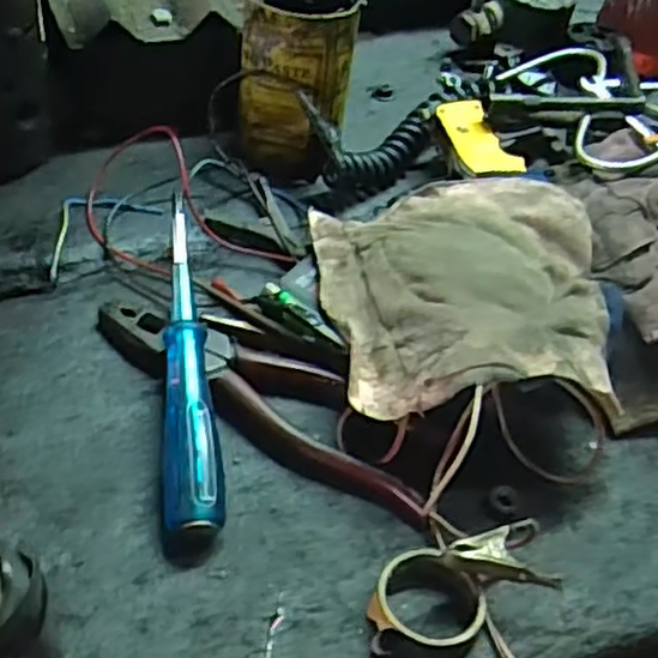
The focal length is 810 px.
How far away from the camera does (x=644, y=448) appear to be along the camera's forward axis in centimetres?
42.8

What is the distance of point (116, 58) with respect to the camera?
0.505 metres

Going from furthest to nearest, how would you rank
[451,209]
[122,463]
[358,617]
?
1. [451,209]
2. [122,463]
3. [358,617]

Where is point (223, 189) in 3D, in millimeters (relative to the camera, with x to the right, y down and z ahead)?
(-70, -92, 531)

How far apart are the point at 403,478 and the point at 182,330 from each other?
0.130 metres

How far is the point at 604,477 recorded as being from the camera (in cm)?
41.5

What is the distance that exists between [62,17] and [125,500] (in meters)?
0.326

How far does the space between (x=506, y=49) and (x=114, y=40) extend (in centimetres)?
35.4

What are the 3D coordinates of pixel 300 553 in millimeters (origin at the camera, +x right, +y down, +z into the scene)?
(-13, 100, 368)

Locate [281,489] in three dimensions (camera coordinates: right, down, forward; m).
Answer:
(-0.023, 0.076, 0.390)

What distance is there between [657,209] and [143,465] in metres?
0.320

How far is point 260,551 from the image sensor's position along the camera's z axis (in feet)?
1.203

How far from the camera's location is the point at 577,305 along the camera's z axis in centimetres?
41.9

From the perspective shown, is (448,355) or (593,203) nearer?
(448,355)

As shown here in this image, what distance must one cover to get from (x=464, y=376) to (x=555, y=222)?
0.147 meters

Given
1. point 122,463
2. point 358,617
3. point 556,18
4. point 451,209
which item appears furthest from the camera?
point 556,18

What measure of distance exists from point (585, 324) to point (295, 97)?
222 millimetres

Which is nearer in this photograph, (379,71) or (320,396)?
(320,396)

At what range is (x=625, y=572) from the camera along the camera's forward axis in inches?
14.88

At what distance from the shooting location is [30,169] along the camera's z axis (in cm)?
52.3

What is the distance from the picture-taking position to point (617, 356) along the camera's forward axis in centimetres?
43.2

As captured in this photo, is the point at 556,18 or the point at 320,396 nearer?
the point at 320,396

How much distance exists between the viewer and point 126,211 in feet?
1.622
